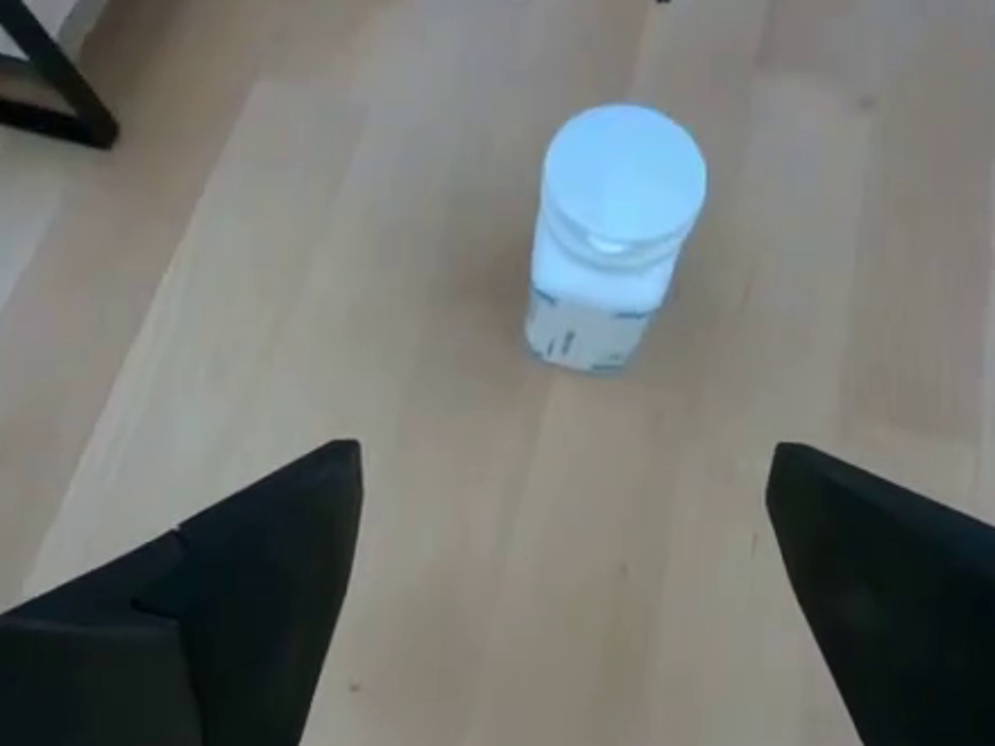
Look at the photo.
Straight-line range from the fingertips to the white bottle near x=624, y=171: 9 cm.
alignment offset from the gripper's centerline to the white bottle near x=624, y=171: 2 cm right; 4 cm up.
